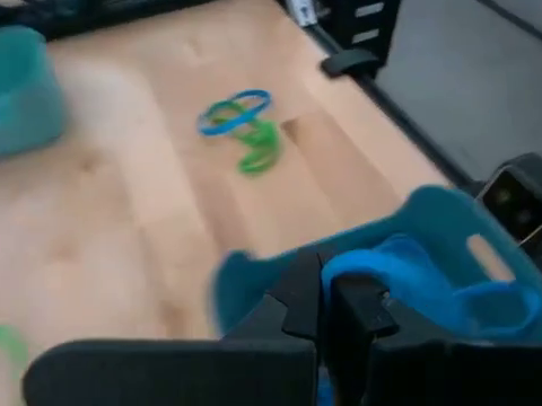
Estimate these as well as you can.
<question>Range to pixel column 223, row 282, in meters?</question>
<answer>0.185 meters.</answer>
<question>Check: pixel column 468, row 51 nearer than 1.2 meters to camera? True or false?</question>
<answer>False.</answer>
